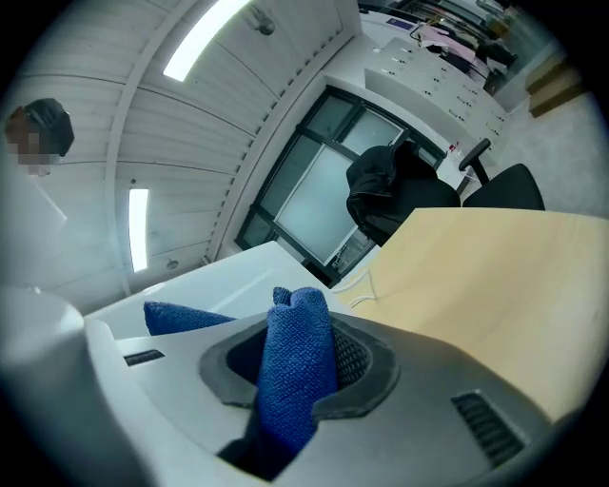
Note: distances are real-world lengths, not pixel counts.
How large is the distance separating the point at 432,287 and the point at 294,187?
2539 millimetres

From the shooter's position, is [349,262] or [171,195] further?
[349,262]

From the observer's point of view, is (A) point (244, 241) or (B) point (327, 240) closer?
(B) point (327, 240)

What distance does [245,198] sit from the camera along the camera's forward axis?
99.71 inches

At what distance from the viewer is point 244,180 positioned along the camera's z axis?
2.323 metres

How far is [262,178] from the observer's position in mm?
2521

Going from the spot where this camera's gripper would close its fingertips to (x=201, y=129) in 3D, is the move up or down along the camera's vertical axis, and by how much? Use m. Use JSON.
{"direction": "up", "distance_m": 1.423}

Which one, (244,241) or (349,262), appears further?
(244,241)

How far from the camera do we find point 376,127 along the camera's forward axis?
1761 millimetres

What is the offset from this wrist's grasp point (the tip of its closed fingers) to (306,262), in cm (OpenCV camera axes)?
(10.0, 35.2, 249.0)

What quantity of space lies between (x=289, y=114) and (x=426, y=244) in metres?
2.617

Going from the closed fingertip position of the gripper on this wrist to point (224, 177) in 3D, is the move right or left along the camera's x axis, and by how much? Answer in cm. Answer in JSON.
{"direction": "left", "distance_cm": 130.4}

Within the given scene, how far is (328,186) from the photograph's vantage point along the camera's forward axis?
2283 mm

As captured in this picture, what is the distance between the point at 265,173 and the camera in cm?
251.0

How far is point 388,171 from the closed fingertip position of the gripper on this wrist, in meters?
0.865

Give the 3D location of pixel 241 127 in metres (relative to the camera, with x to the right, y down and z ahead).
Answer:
(-0.893, -1.671, 1.713)

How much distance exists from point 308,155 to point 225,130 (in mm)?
1423

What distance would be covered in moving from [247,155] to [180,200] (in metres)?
1.311

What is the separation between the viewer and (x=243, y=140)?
6.279ft

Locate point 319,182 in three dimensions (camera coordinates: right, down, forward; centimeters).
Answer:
(29.7, -99.6, 232.8)

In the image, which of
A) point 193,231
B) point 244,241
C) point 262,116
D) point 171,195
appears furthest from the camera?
point 244,241

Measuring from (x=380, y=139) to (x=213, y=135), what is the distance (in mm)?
2407

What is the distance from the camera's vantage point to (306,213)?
8.266ft

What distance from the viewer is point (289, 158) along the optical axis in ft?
8.148

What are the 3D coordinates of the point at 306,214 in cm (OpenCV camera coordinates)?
(9.1, -46.8, 252.4)

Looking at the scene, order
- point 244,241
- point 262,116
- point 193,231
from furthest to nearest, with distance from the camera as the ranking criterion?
point 244,241 → point 193,231 → point 262,116

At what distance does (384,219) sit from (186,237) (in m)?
3.012
